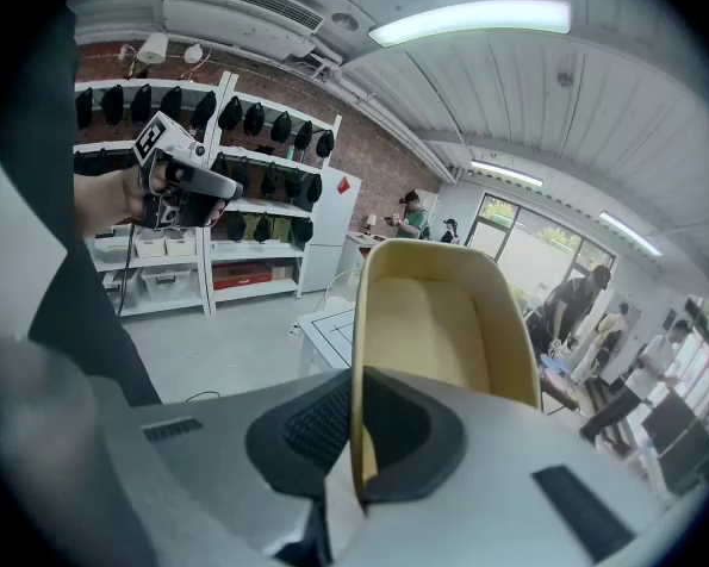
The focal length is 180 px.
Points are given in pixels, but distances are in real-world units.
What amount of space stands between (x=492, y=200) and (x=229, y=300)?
17.885 ft

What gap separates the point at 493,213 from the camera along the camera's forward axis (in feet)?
11.522

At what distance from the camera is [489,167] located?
6.755 ft

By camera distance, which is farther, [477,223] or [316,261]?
[477,223]

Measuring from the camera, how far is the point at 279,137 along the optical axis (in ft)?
3.580

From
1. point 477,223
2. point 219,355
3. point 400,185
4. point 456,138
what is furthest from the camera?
point 477,223

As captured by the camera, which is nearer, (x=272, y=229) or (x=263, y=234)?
(x=263, y=234)

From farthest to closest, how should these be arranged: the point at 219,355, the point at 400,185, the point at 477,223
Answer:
the point at 477,223 → the point at 400,185 → the point at 219,355

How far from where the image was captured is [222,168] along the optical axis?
39.00 inches

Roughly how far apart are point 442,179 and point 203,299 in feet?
17.091

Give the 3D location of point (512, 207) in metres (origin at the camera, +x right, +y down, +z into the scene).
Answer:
(3.670, -1.751, 3.151)

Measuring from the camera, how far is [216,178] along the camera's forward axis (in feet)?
0.583

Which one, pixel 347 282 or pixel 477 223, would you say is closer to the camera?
pixel 347 282

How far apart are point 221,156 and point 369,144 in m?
2.168

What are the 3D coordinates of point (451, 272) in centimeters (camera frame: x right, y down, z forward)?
(8.1, -0.9, 13.9)

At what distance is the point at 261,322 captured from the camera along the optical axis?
5.387 feet

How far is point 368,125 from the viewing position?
2.106 metres

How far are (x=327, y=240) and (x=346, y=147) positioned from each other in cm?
138.8

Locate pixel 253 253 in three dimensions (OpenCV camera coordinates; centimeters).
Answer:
(-93.8, -27.8, 153.3)

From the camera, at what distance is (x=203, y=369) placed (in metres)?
1.042

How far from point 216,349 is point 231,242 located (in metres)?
0.972

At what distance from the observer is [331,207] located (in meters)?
1.846

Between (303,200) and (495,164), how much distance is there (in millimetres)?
2800
